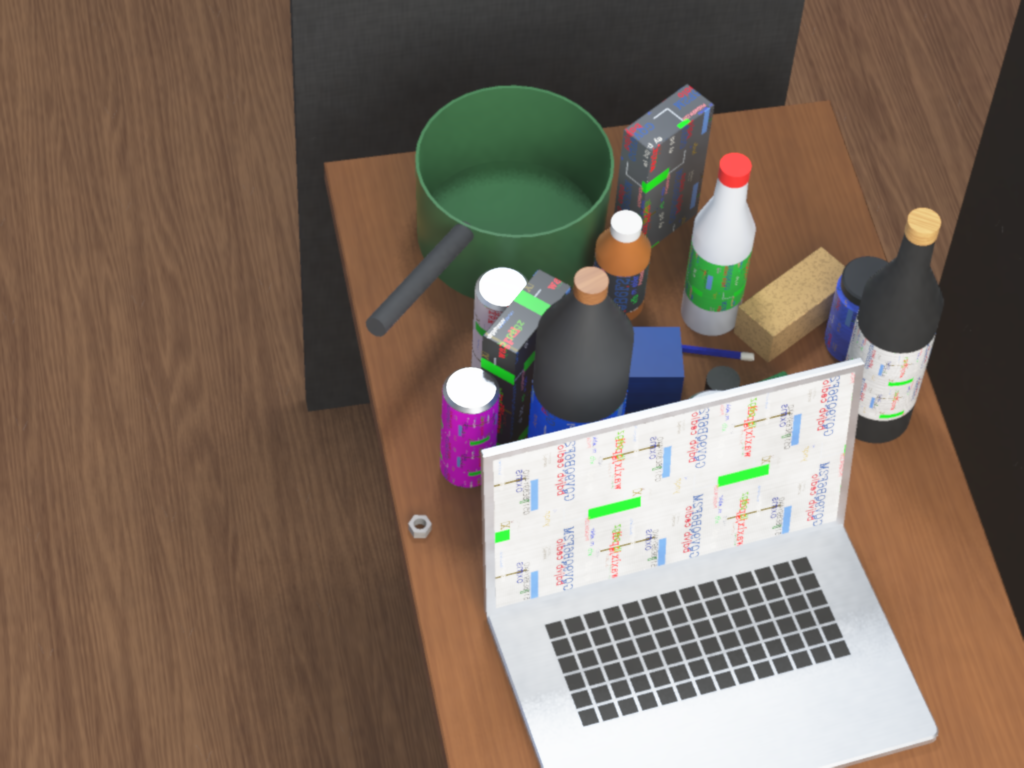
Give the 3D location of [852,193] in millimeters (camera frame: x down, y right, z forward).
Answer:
(-202, 361, 2735)

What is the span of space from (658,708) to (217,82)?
5.268ft

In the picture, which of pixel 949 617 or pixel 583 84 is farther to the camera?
pixel 583 84

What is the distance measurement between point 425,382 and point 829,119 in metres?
0.56

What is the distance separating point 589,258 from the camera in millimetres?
2631

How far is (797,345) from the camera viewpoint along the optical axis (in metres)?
2.61

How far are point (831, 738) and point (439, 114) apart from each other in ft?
2.47

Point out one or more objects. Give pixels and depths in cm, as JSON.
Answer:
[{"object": "box", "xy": [665, 163], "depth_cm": 257.4}]

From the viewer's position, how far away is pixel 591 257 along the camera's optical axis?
8.645 feet

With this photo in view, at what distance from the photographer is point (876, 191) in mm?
3607

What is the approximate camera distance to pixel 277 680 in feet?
10.22

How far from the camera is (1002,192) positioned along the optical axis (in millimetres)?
2893

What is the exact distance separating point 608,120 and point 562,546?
0.78m

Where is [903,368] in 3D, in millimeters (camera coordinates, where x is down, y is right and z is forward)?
(-15, 371, 2446)

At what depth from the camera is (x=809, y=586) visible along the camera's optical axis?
2433 mm

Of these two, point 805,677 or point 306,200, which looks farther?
point 306,200

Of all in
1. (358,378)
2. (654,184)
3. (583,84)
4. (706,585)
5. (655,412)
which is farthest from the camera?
(358,378)

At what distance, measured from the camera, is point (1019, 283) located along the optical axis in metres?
2.88
